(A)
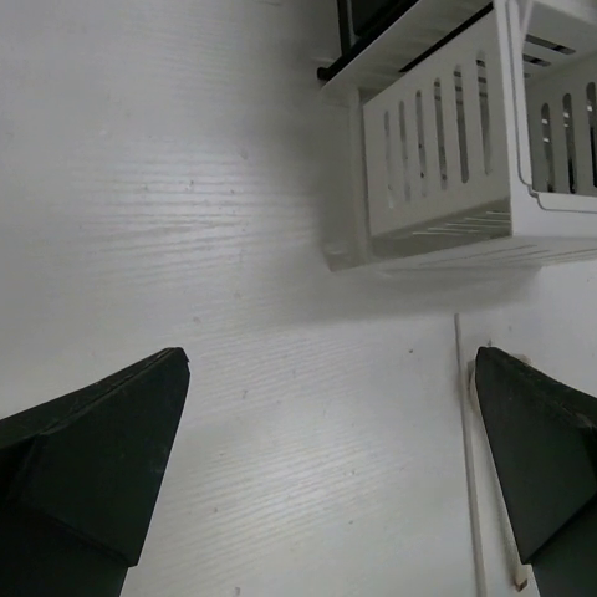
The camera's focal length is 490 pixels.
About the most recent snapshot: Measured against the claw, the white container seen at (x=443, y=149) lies right.
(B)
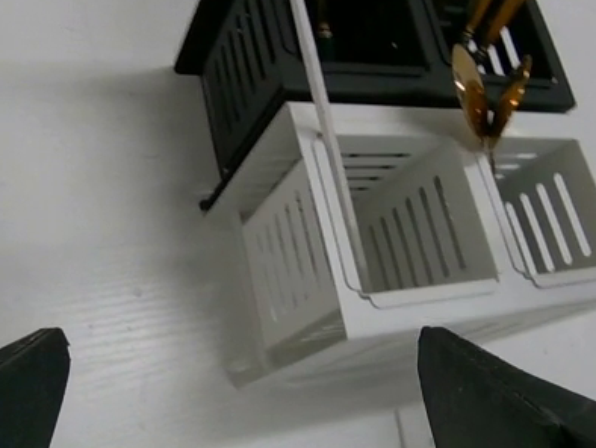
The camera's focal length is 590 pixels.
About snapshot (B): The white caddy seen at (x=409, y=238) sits 32.6 cm from the camera.
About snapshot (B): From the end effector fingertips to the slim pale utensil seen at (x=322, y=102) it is 12.9 cm.
